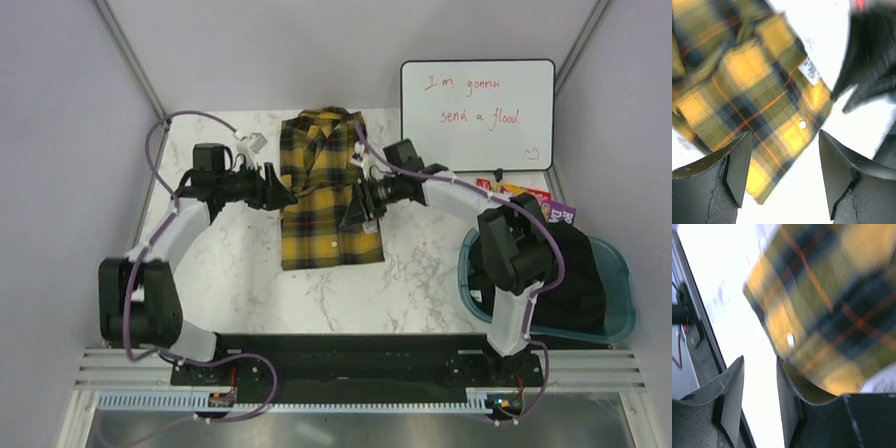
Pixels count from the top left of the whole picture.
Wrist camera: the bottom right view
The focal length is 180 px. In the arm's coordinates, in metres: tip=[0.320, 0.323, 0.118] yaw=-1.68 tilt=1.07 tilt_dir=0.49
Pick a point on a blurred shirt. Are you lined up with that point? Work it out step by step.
Blurred shirt: at (838, 308)
Where the gripper would land if lowered vertically: (809, 352)
Gap right in the picture ≈ 0.036 m
Gap up in the picture ≈ 0.045 m
Picture right, in the arm's axes = (cos(yaw), sin(yaw)) = (cos(-1.68), sin(-1.68)) = (-0.109, -0.994)
Picture up, in the arm's axes = (-sin(yaw), cos(yaw)) = (0.994, -0.109)
Move = gap right × picture right + gap up × picture up = 0.036 × (-0.109, -0.994) + 0.045 × (0.994, -0.109) = (0.041, -0.041) m
Goal = tip + move = (0.320, 0.323) + (0.041, -0.041) = (0.361, 0.282) m
Distance to move = √(0.041² + (-0.041)²) = 0.058 m
Lined up (within 0.02 m)? 0.058 ≥ 0.02, so no
